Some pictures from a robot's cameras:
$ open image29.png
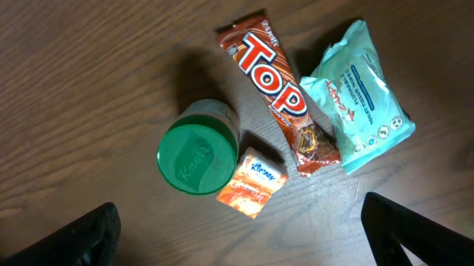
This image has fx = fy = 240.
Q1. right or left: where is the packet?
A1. Right.

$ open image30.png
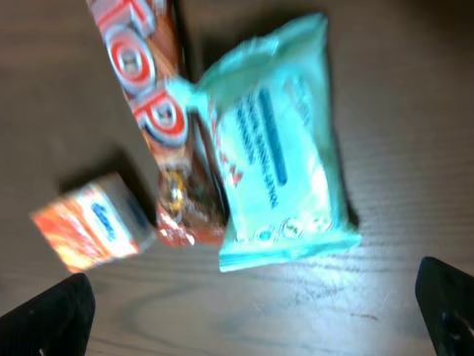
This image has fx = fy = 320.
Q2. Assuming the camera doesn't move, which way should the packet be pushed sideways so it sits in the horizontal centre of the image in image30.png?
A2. Right.

